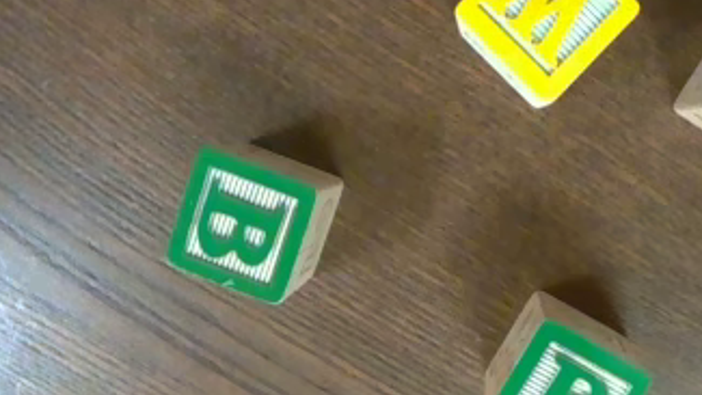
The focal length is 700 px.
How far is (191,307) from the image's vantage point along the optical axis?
0.209 m

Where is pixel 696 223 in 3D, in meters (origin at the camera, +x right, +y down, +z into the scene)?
(0.093, 0.007, 0.177)

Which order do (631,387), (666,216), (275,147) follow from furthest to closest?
(275,147)
(666,216)
(631,387)

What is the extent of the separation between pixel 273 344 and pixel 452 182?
69 millimetres

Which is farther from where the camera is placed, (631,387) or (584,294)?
(584,294)

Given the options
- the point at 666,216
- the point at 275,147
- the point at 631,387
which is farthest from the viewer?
the point at 275,147

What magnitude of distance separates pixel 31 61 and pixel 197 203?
2.96 inches

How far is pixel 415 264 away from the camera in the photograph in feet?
0.637

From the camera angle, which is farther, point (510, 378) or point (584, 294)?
point (584, 294)

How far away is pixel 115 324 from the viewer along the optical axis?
0.703 feet

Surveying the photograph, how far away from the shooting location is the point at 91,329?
21.6 cm

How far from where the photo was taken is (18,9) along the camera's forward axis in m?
0.210

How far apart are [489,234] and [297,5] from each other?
3.13 inches

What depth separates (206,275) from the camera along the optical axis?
0.173 m

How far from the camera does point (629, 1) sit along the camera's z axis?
14.6 centimetres

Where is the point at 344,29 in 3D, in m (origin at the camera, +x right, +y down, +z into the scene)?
(-0.001, -0.044, 0.192)

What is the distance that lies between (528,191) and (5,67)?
148mm

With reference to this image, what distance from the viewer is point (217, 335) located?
0.208m

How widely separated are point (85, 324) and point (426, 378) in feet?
0.330

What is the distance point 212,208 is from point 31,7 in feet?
0.279

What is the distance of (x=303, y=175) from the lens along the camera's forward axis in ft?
0.586

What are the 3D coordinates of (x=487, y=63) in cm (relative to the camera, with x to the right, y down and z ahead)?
(3.6, -3.5, 18.5)

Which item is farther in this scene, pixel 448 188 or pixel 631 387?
pixel 448 188
